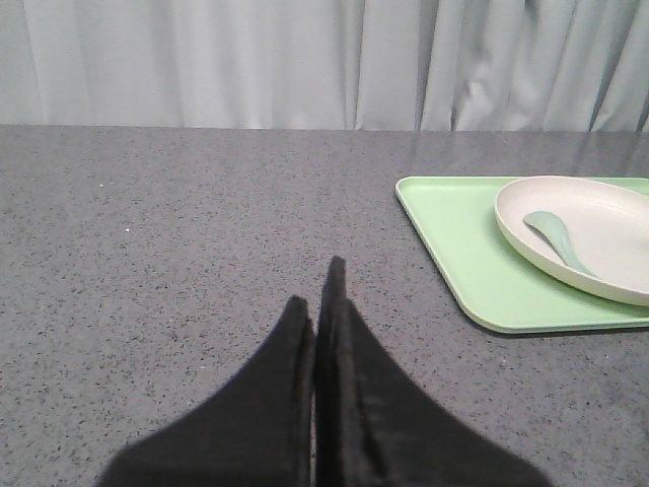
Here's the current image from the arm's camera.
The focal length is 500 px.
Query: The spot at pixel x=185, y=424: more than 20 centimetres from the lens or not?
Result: nope
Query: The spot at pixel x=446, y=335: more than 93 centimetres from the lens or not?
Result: nope
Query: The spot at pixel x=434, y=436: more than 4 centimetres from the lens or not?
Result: yep
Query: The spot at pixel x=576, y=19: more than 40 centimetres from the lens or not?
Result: yep
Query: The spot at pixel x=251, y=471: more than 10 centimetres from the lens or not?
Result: nope
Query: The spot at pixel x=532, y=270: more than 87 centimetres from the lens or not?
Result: nope
